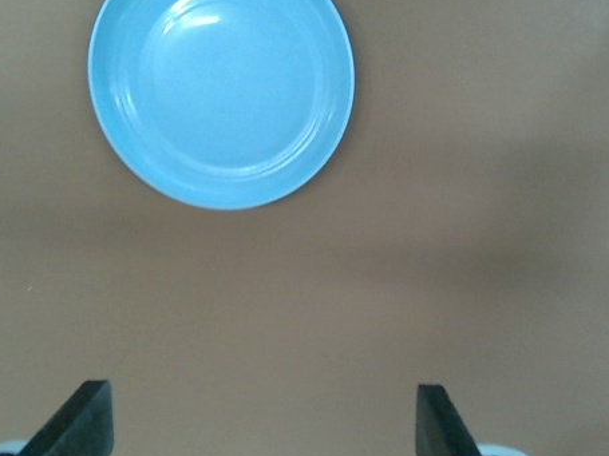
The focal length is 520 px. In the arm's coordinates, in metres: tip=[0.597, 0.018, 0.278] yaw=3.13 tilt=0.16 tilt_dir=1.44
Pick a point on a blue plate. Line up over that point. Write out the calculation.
Blue plate: pixel (221, 59)
Spot straight below the gripper: (292, 192)
Gap right in the image ≈ -0.054 m
Gap up in the image ≈ 0.103 m
Image right, in the arm's axes = (cos(yaw), sin(yaw)) = (cos(3.13), sin(3.13)) = (-1.000, 0.012)
Image up, in the arm's axes = (-sin(yaw), cos(yaw)) = (-0.012, -1.000)
Move = gap right · image right + gap up · image up = -0.054 · (-1.000, 0.012) + 0.103 · (-0.012, -1.000) = (0.053, -0.104) m
Goal = tip + move = (0.597, 0.018) + (0.053, -0.104) = (0.650, -0.086) m
Length of the move = √(0.053² + (-0.104)²) = 0.117 m
Lined up before the move (within 0.02 m)? 0.117 ≥ 0.02, so no
